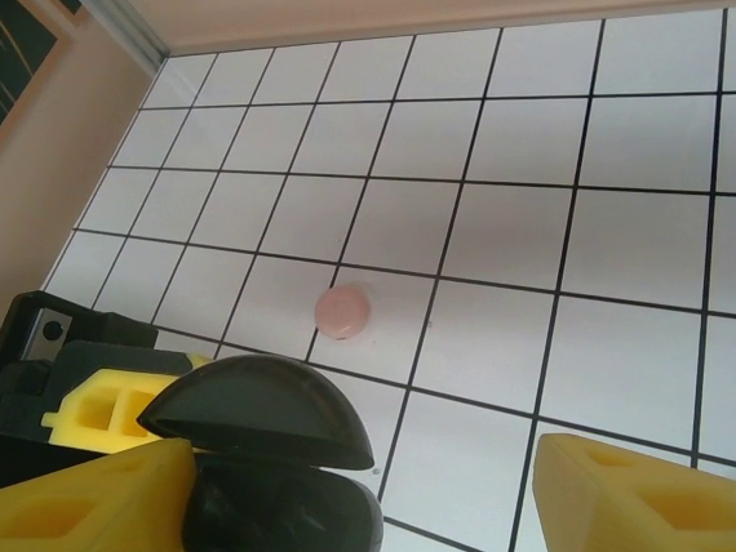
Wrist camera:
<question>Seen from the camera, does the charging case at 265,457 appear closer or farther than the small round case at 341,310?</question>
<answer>closer</answer>
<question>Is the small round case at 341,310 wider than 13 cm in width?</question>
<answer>no</answer>
